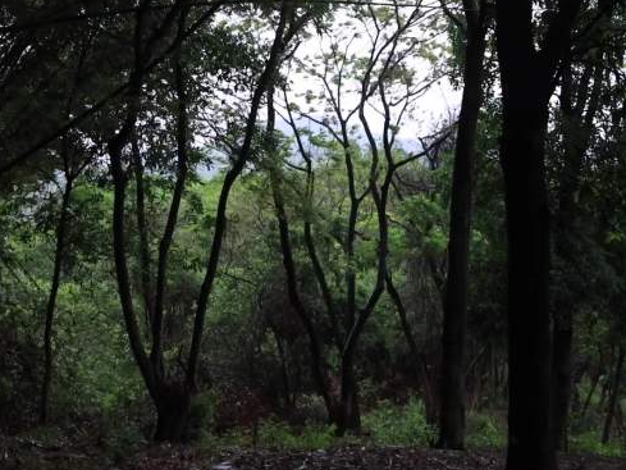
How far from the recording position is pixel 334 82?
61.2ft

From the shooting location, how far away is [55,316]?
13725 millimetres

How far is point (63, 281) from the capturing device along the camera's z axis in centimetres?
1755

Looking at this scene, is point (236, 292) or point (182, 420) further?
point (236, 292)

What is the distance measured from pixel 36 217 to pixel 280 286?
29.3 ft

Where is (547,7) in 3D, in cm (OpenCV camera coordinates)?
(216, -210, 813)

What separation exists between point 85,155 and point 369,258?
8699 millimetres

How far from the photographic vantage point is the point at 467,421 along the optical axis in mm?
20926

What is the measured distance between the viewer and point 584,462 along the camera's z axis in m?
8.96

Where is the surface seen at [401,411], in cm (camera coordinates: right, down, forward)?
(212, 424, 2110)

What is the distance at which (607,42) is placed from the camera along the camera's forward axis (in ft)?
23.4

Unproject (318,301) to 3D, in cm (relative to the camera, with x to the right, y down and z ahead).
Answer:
(12, 159, 2091)

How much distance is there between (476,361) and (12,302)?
551 inches

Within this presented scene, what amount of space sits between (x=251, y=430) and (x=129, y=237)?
4667 mm

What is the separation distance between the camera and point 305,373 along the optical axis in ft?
74.6

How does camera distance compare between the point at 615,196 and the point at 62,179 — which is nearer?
the point at 615,196

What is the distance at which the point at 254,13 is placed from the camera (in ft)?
34.7

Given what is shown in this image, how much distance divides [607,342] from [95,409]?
1397 centimetres

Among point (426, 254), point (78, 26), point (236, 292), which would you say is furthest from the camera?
point (236, 292)

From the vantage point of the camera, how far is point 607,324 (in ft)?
60.1

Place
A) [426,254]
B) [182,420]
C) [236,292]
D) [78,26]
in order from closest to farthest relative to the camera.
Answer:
[78,26] < [182,420] < [426,254] < [236,292]

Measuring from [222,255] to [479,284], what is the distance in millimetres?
11809

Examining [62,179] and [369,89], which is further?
[369,89]
